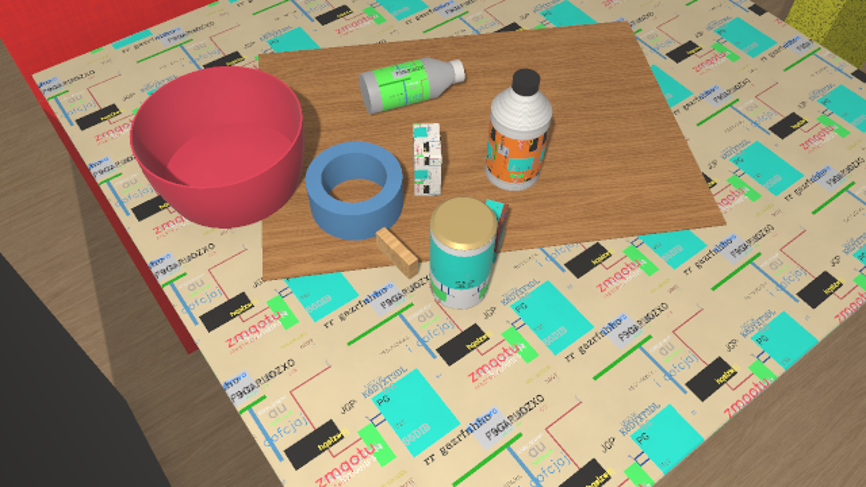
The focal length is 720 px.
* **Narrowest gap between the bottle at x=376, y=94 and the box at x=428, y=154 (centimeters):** 8
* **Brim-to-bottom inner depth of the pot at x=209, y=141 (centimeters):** 8
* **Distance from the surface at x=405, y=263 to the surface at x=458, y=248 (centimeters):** 11
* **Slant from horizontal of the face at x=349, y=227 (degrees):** 90
